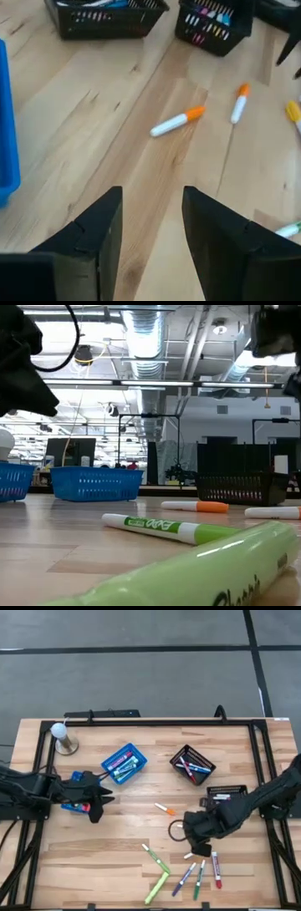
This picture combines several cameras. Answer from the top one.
From the end effector's own viewpoint, up or down to point at the blue basket at (x=4, y=99)?
Needs to go up.
To get my fingers lined up with the blue basket at (x=4, y=99), which way and how far do I move sideways?
11 cm left, more or less.
Give the depth of the blue basket at (x=4, y=99) relative to the camera.
22 cm or so.
